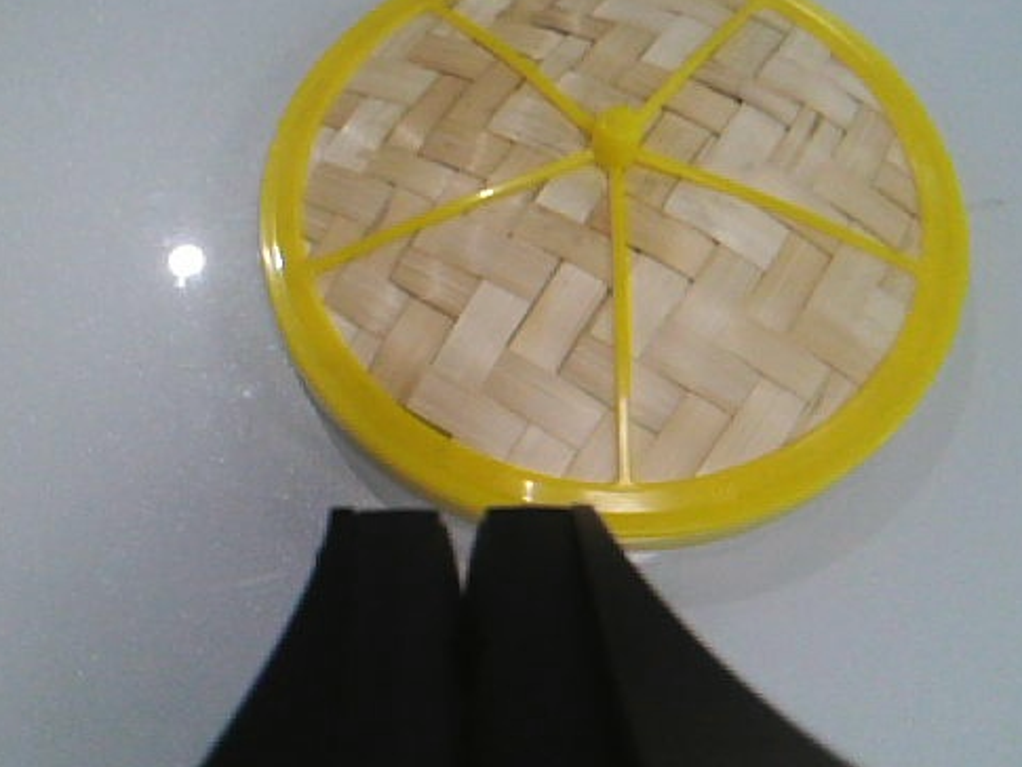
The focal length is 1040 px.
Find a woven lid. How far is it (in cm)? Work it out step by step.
Location: (616, 224)
Opposite edges: (269, 174), (959, 303)
Span in the image = √((959 - 269)² + (303 - 174)²) = 702 px
True span ≈ 21.1 cm
Distance = focal length · true span / span in the image = 1040 · 21.1 / 702 = 31.3 cm
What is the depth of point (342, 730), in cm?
8.1
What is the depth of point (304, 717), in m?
0.082
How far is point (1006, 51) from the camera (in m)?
0.376
